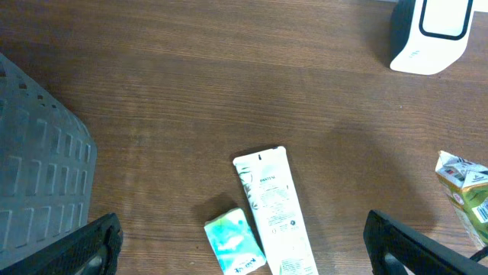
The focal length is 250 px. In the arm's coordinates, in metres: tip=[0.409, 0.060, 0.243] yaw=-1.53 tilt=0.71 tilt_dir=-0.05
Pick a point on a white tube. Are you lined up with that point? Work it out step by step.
White tube: at (263, 167)
Where the gripper would land if it went straight down: (229, 209)
Error right in the image ≈ 0.044 m
Error up in the image ≈ 0.055 m
Image right, in the arm's axes = (cos(yaw), sin(yaw)) = (cos(-1.53), sin(-1.53)) = (0.041, -0.999)
Image up, in the arm's axes = (-sin(yaw), cos(yaw)) = (0.999, 0.041)
Move = error right × image right + error up × image up = 0.044 × (0.041, -0.999) + 0.055 × (0.999, 0.041) = (0.057, -0.042) m
New position = tip + move = (0.409, 0.060) + (0.057, -0.042) = (0.466, 0.018) m
Distance to move = √(0.057² + (-0.042)²) = 0.071 m
Lined up (within 0.02 m)? 0.071 ≥ 0.02, so no
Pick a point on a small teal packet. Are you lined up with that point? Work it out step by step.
Small teal packet: at (238, 251)
Where the gripper would land if it went straight down: (229, 209)
Error right in the image ≈ 0.012 m
Error up in the image ≈ -0.050 m
Image right, in the arm's axes = (cos(yaw), sin(yaw)) = (cos(-1.53), sin(-1.53)) = (0.041, -0.999)
Image up, in the arm's axes = (-sin(yaw), cos(yaw)) = (0.999, 0.041)
Move = error right × image right + error up × image up = 0.012 × (0.041, -0.999) + (-0.050) × (0.999, 0.041) = (-0.049, -0.014) m
New position = tip + move = (0.409, 0.060) + (-0.049, -0.014) = (0.360, 0.046) m
Distance to move = √((-0.049)² + (-0.014)²) = 0.051 m
Lined up (within 0.02 m)? 0.051 ≥ 0.02, so no
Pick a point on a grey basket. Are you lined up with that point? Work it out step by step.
Grey basket: at (48, 147)
Where the gripper would land if it went straight down: (229, 209)
Error right in the image ≈ -0.162 m
Error up in the image ≈ 0.052 m
Image right, in the arm's axes = (cos(yaw), sin(yaw)) = (cos(-1.53), sin(-1.53)) = (0.041, -0.999)
Image up, in the arm's axes = (-sin(yaw), cos(yaw)) = (0.999, 0.041)
Move = error right × image right + error up × image up = -0.162 × (0.041, -0.999) + 0.052 × (0.999, 0.041) = (0.045, 0.164) m
New position = tip + move = (0.409, 0.060) + (0.045, 0.164) = (0.454, 0.224) m
Distance to move = √(0.045² + 0.164²) = 0.170 m
Lined up (within 0.02 m)? 0.170 ≥ 0.02, so no
